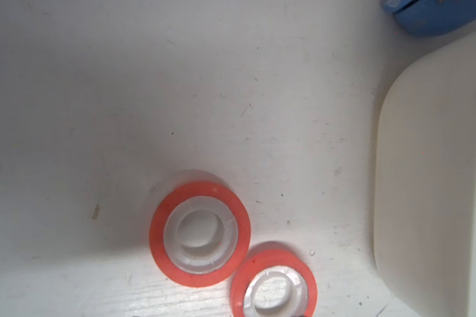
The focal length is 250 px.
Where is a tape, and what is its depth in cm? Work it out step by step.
Location: (200, 233)
Endpoints: (166, 275), (233, 193)
Size in pixels = sqrt((233 - 166)^2 + (275 - 193)^2) = 106 px
True size ≈ 5.4 cm
Depth = focal length * true size / size in pixels = 250 * 5.4 / 106 = 12.7 cm
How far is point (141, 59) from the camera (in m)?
0.13
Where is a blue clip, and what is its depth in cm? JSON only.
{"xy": [429, 14], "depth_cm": 13.4}
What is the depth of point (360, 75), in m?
0.15
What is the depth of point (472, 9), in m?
0.13
